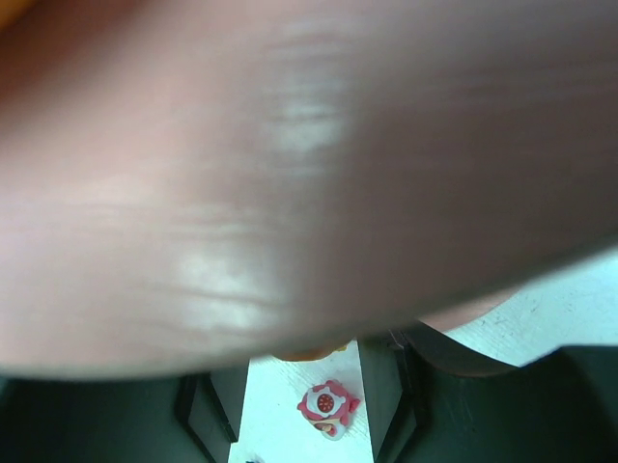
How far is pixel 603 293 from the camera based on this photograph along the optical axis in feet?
1.00

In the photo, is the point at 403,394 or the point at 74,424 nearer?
the point at 74,424

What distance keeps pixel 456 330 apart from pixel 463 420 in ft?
1.05

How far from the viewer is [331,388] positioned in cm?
32.3

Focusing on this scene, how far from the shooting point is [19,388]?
1.25 inches

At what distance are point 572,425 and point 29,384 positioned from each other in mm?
45

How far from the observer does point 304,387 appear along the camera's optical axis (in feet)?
1.19

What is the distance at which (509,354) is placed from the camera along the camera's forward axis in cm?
31.6

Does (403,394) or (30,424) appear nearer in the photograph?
(30,424)

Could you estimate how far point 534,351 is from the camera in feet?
1.02

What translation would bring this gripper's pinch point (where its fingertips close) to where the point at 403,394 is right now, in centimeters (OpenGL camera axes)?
(1.7, -0.5, 9.4)

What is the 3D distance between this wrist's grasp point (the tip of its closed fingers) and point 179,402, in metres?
0.10

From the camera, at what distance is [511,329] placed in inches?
12.60

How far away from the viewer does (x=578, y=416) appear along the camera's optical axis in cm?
3.0

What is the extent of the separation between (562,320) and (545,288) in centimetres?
2.8

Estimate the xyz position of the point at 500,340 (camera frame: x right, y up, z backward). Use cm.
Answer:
(16.5, -9.4, -32.1)

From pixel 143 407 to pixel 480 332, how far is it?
1.101 ft

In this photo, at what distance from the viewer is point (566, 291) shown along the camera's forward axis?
31.4 centimetres

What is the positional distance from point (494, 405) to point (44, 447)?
0.127 ft

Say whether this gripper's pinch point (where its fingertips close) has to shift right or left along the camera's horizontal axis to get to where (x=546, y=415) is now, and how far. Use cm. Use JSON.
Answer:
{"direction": "right", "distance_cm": 2.3}

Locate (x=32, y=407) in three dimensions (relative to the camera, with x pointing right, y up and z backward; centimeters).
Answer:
(-2.2, -1.4, -3.0)

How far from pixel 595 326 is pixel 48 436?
376 mm

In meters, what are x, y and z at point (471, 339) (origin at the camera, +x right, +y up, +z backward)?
(0.143, -0.094, -0.327)

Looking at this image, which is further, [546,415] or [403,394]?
[403,394]
